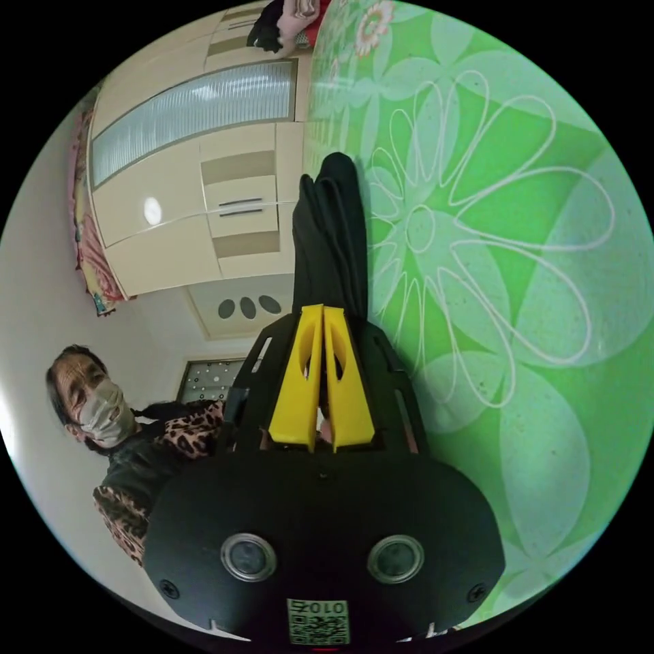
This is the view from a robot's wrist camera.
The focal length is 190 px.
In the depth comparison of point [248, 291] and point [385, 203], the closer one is point [385, 203].
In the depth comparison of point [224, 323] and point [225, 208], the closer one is point [225, 208].
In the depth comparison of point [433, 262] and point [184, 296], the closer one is point [433, 262].
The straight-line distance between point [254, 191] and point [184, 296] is 68.8 in.
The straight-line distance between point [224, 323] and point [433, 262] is 106.6 in.
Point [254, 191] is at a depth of 31.9 in.
